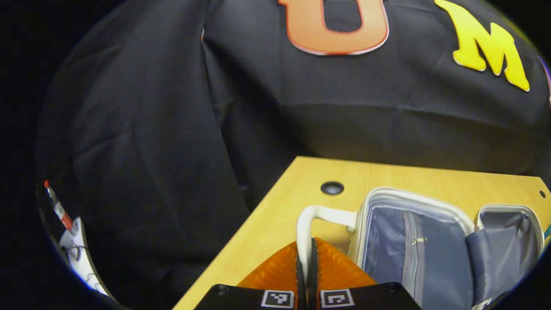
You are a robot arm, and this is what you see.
<question>What distance is the wooden table at (287, 202) from the camera at? (Unit: cm) A rough figure will do. Digits only.</question>
<answer>34</answer>
<question>What distance is the spot at (414, 183) from the camera at? (Unit: cm) A rough figure will do. Digits only.</question>
<answer>32</answer>
<question>What distance is the spot at (320, 107) from the camera at? (Unit: cm) A rough figure will do. Digits only.</question>
<answer>42</answer>
<question>What distance is the spot at (167, 114) from the camera at? (Unit: cm) A rough figure will do. Digits only.</question>
<answer>39</answer>
<question>What distance is the spot at (218, 168) from the camera at? (Unit: cm) A rough figure will do. Digits only.</question>
<answer>51</answer>
